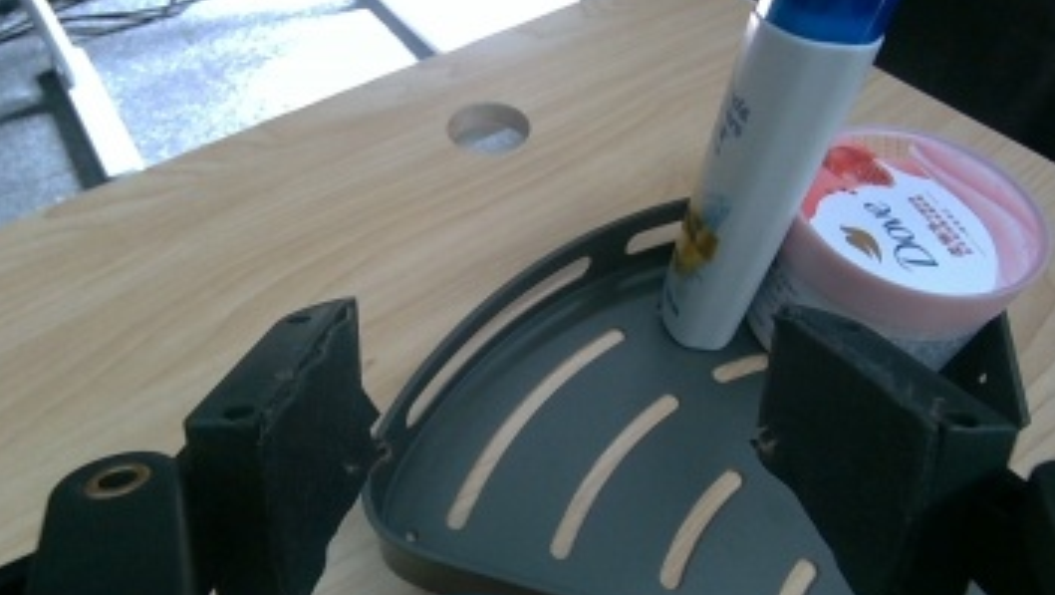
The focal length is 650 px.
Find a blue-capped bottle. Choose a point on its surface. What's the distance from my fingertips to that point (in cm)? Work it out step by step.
Where the fingertips would meet: at (560, 369), depth ≈ 11.4 cm
Blue-capped bottle: at (823, 7), depth ≈ 17.2 cm
Ahead = object depth - fingertip depth = 17.2 - 11.4 = 5.8 cm
Right of the fingertips ≈ 7.5 cm
Down from the fingertips ≈ -9.3 cm
Total distance = √(ahead² + right² + down²) = √(5.8² + 7.5² + (-9.3)²) = 13.3 cm
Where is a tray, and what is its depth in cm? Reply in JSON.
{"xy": [572, 494], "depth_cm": 25.4}
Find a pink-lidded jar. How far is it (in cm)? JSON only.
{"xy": [916, 246], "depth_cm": 23.7}
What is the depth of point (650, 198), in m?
0.356
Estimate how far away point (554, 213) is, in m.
0.348
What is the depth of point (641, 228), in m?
0.300
